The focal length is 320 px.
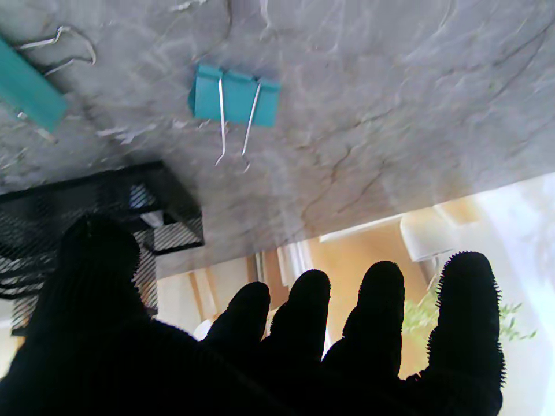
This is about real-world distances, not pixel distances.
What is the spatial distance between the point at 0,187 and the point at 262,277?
1.173ft

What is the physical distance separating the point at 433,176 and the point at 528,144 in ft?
0.34

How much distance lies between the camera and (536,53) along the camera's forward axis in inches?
8.62

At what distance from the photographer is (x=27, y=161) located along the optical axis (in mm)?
213

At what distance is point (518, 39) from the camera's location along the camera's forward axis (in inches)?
7.97

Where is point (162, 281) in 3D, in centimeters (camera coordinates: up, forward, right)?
(-13.1, 56.0, -20.5)

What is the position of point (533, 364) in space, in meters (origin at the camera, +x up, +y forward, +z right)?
(-0.193, 0.382, 0.317)

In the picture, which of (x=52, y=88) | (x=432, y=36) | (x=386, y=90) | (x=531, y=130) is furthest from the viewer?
(x=531, y=130)

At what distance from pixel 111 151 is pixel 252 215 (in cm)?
18.8

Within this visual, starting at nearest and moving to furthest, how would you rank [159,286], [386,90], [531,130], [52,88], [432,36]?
[52,88], [432,36], [386,90], [531,130], [159,286]

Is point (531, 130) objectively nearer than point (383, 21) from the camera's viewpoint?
No

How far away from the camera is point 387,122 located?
0.853 feet

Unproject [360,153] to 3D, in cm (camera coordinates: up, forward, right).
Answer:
(5.1, 29.7, 7.8)

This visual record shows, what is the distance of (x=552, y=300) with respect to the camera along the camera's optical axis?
40.2 centimetres

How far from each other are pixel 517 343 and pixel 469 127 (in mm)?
297

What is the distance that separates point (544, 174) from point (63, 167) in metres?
0.60

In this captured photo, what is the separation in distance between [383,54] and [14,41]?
7.47 inches

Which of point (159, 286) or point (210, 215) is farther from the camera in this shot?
point (159, 286)

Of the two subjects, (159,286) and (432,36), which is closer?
(432,36)

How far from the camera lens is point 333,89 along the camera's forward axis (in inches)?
8.32

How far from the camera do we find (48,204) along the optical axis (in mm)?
248

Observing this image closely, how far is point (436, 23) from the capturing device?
179 millimetres

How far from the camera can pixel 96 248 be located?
0.222 feet
